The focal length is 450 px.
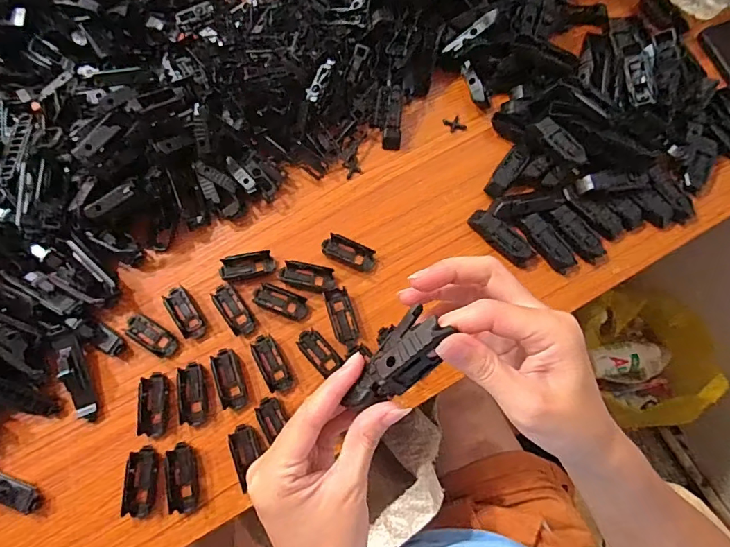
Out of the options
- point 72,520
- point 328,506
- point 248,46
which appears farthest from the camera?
point 248,46

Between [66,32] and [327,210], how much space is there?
0.325 m

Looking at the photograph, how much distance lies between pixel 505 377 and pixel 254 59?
0.352 metres

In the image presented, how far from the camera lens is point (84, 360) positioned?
1.248 feet

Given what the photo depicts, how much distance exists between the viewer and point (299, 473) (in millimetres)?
228

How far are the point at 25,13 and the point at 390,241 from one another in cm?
42.2

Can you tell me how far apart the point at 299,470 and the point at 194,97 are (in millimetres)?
331

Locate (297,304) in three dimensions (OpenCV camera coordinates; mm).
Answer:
(-62, 28, 410)

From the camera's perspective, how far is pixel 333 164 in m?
0.448

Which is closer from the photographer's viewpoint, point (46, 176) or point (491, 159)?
point (46, 176)

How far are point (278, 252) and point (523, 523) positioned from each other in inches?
15.11

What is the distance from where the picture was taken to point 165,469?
14.44 inches

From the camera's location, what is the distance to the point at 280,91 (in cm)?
40.7

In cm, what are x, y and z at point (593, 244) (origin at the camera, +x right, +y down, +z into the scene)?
(21.1, -2.8, 42.6)

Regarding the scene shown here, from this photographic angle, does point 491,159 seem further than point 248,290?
Yes

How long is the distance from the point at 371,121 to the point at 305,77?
0.080 meters

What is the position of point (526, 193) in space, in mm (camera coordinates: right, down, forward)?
(157, -79, 444)

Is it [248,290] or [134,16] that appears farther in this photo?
[134,16]

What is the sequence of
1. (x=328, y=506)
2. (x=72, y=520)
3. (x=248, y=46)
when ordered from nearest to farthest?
1. (x=328, y=506)
2. (x=72, y=520)
3. (x=248, y=46)

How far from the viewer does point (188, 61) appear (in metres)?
0.428

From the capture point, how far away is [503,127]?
45.0 cm

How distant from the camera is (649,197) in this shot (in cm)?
43.3

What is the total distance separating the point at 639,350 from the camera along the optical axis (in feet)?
2.766
